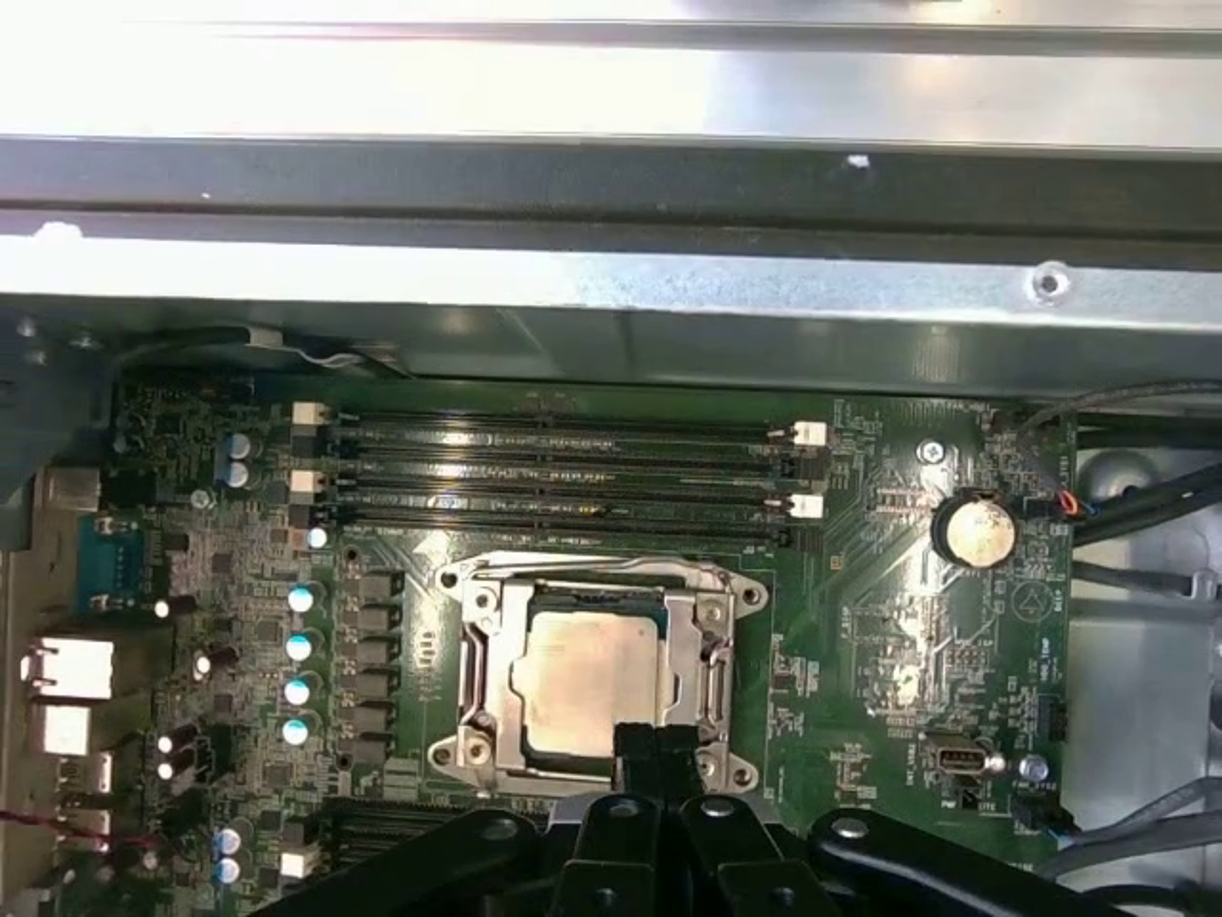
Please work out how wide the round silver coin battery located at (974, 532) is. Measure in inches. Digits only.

0.9

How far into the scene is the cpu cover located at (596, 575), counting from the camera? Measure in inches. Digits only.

9.2

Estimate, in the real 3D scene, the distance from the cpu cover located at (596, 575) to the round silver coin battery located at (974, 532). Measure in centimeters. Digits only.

11.3

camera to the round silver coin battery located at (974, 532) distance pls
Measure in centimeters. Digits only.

22.4

